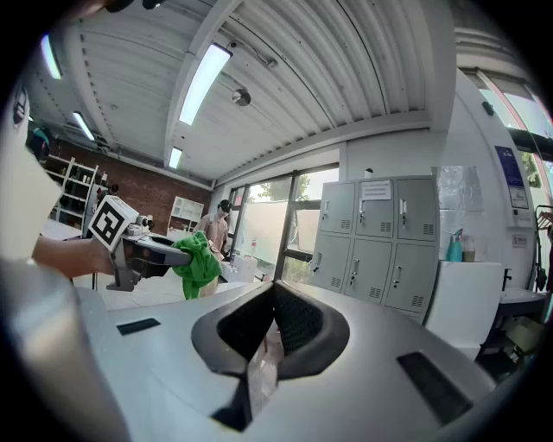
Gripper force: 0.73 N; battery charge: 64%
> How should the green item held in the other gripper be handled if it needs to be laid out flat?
Grip two corners and spread gently.
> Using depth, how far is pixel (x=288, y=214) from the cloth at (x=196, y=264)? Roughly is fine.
Somewhere around 2.1 meters.
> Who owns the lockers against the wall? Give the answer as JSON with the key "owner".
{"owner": "can't tell from the photo"}
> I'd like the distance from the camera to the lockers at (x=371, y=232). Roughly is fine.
Maybe 0.8 meters.
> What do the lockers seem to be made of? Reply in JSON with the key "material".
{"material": "metal"}
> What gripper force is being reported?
The reported gripper force is 0.73 N.
